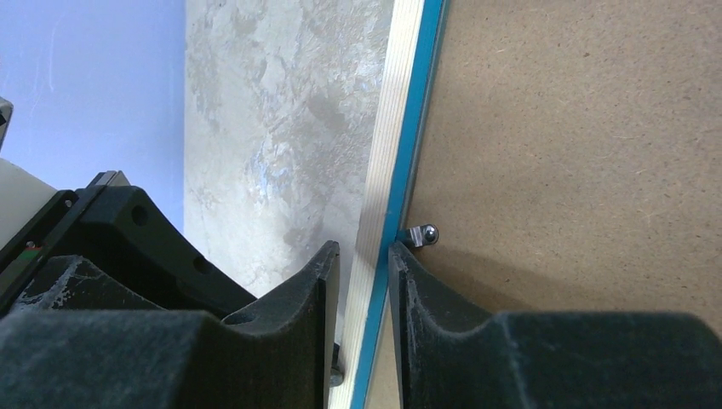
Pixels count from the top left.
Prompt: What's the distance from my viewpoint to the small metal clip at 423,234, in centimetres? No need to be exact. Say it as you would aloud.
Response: Fourteen centimetres

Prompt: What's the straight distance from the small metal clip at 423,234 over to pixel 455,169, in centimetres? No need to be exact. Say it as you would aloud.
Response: Three centimetres

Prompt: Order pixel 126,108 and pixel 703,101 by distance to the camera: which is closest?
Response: Pixel 703,101

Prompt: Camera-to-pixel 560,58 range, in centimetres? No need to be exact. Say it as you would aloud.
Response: Ten centimetres

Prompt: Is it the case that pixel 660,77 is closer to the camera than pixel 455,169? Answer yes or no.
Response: Yes

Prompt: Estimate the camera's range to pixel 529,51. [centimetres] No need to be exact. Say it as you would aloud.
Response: Ten centimetres

